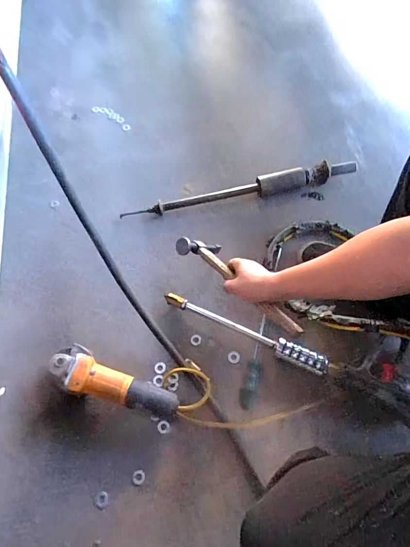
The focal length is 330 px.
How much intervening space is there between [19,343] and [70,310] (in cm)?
12.3

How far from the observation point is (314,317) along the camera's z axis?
2.148ft

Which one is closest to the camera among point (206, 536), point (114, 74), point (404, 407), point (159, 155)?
point (206, 536)

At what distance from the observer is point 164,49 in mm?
1324

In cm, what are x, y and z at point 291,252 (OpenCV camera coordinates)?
(21.2, -5.2, 81.3)

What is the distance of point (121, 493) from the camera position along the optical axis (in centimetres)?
61.1

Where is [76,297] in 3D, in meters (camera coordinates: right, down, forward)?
(-0.305, 0.057, 0.790)

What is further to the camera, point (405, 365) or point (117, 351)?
point (117, 351)

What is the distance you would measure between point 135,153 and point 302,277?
2.096 ft

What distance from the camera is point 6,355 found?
2.342ft

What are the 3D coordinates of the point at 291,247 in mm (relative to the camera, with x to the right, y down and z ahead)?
(212, -65, 817)

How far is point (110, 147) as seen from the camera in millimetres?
965

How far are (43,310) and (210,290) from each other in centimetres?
39.2

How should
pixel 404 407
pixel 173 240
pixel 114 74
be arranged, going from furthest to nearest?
pixel 114 74 → pixel 173 240 → pixel 404 407

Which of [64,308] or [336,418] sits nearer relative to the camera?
[336,418]

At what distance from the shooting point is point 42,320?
2.504ft

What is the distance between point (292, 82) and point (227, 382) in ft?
3.665

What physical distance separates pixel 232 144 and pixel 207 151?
8.8cm

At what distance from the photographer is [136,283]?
0.802m

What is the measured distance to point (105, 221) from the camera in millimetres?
855

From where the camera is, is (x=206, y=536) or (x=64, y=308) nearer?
(x=206, y=536)

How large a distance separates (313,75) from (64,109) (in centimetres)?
89.4

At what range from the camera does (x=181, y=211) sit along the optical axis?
0.873m
